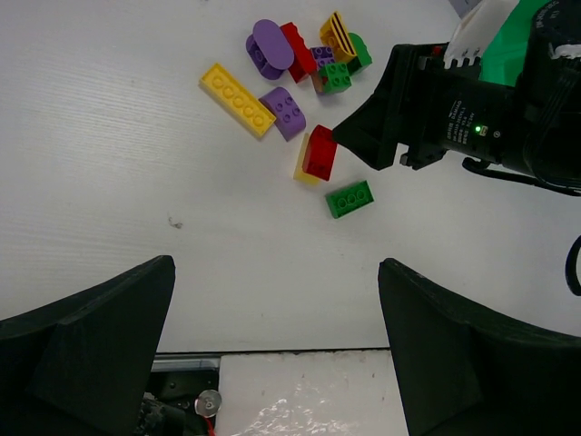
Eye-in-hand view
If a horizontal line swept up the image from its bottom edge, which would it touch first, the purple brick seen at <291, 123> or the green brick seen at <349, 199>? Return JSON.
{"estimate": "the green brick"}
Suppose the yellow lego seen at <219, 82> leans over sideways onto the green brick seen at <349, 199>. Which side of the yellow lego seen at <219, 82> should be propped, left or right, camera's view? Return JSON.
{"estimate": "right"}
